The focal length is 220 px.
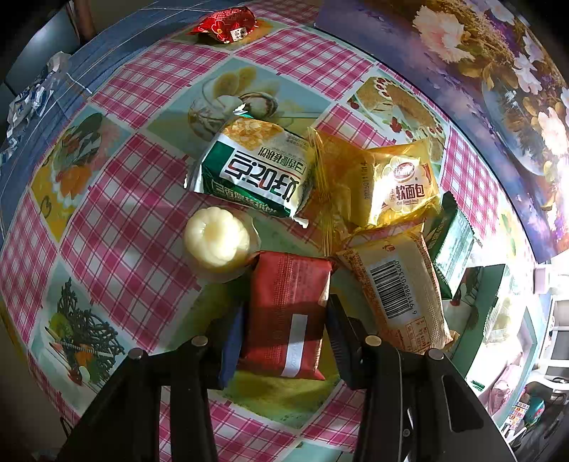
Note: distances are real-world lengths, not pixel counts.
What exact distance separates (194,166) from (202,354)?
9.9 centimetres

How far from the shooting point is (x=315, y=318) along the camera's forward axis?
107mm

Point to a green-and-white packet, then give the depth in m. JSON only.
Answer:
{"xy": [255, 173], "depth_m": 0.114}

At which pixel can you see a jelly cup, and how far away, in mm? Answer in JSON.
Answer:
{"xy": [217, 238], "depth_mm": 98}

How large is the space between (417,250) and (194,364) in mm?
125

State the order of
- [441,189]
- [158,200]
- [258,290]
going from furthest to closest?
[441,189] → [158,200] → [258,290]

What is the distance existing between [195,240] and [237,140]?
63 mm

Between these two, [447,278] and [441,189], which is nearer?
[447,278]

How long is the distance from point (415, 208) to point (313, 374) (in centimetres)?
11.7

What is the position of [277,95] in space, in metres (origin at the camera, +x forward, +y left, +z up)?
(0.155, 0.005, 0.127)

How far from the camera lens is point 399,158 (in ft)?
0.367

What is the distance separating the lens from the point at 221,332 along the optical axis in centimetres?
8.2

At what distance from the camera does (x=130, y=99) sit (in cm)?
13.7

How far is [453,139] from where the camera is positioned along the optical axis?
185mm

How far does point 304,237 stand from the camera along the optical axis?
14.0 centimetres

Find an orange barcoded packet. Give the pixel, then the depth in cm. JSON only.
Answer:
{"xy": [394, 299], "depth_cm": 11.1}

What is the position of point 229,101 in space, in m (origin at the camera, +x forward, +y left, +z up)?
(0.148, 0.045, 0.118)

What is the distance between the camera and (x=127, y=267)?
0.120 metres

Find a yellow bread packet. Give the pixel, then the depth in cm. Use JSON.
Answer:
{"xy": [391, 184], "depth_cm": 11.3}

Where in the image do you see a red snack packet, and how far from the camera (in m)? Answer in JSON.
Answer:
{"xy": [288, 302], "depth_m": 0.107}

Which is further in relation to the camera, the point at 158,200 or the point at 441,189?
the point at 441,189

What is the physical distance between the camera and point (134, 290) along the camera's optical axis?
0.118 meters
